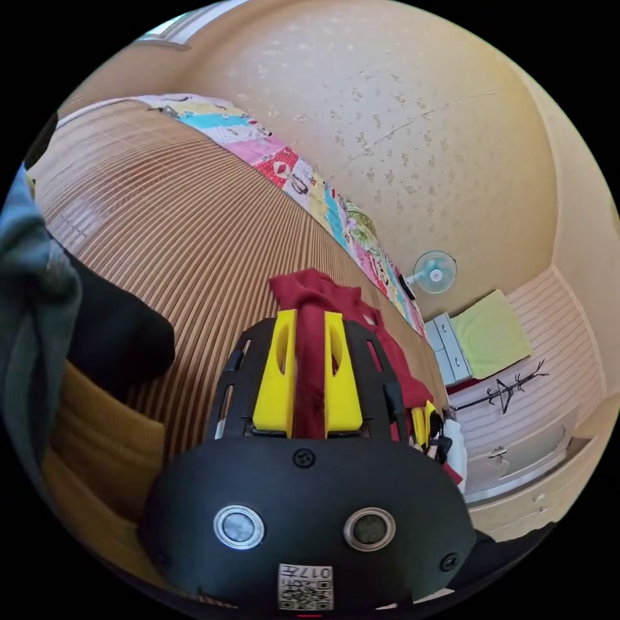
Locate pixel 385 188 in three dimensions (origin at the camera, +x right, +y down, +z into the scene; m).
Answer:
(0.589, -1.038, 1.191)

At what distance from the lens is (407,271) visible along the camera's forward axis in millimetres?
1858

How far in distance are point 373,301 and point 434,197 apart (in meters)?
1.36

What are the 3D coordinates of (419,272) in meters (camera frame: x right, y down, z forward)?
(1.026, -0.429, 1.541)

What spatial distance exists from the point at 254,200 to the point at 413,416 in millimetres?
703

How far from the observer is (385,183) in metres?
1.15

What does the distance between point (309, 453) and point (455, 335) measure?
2.93m

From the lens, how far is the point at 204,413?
14.6 centimetres

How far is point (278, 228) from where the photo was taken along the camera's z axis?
1.302ft

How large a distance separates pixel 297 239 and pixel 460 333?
2.90m

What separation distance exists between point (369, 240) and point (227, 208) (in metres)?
1.01

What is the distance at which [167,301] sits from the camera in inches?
6.41

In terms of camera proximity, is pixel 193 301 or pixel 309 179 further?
pixel 309 179

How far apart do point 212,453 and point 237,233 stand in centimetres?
32.7

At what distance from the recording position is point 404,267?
1.81 metres

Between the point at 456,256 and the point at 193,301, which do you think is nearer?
the point at 193,301

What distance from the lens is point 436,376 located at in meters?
1.07

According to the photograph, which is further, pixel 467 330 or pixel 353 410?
pixel 467 330

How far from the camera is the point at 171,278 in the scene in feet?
0.57

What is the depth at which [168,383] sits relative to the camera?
133 millimetres

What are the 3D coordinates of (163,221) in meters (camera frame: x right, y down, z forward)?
(-0.212, -0.135, 0.183)

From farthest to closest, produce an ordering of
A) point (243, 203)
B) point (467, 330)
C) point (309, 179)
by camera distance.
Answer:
point (467, 330), point (309, 179), point (243, 203)

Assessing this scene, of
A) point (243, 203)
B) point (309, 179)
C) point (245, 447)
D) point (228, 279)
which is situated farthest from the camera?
point (309, 179)
